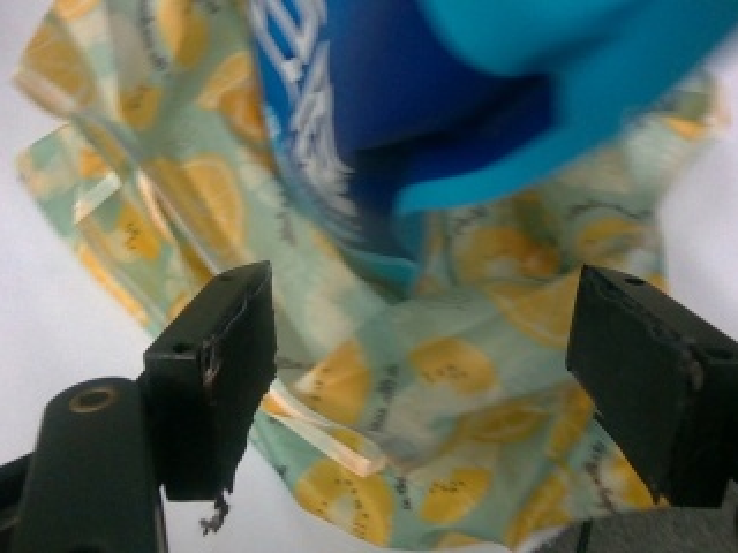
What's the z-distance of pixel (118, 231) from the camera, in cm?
23

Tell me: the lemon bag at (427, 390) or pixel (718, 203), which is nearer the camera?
lemon bag at (427, 390)

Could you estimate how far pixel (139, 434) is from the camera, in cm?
6

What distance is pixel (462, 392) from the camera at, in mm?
164

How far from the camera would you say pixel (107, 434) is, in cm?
6

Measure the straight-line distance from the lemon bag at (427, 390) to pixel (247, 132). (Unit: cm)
13

